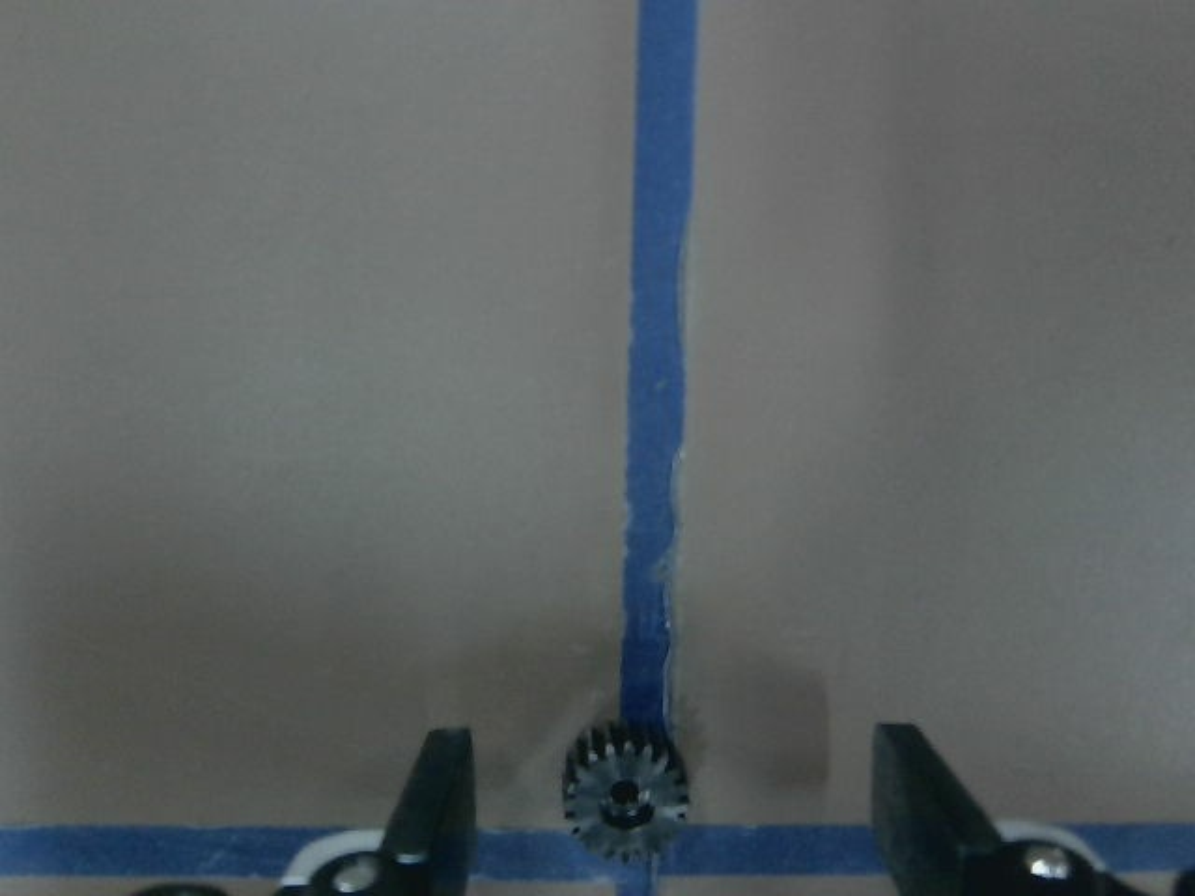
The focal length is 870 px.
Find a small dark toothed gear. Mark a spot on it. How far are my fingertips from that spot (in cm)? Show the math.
Where the fingertips would meet: pixel (669, 762), depth ≈ 16.0 cm
Small dark toothed gear: pixel (624, 773), depth ≈ 15.0 cm
Ahead = object depth - fingertip depth = 15.0 - 16.0 = -1.0 cm
Right of the fingertips ≈ -0.9 cm
Down from the fingertips ≈ -0.2 cm
Straight-line distance = √(ahead² + right² + down²) = √((-1.0)² + (-0.9)² + (-0.2)²) = 1.4 cm
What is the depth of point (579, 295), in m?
0.149
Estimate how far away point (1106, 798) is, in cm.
16.1
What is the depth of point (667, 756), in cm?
15.3
